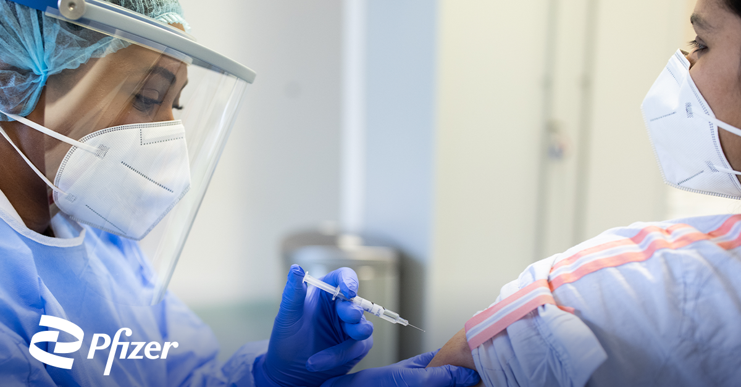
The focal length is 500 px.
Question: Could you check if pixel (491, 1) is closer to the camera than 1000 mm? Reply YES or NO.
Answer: YES

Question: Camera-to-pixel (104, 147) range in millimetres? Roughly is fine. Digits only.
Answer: 462

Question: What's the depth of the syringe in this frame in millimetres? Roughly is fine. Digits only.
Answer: 455

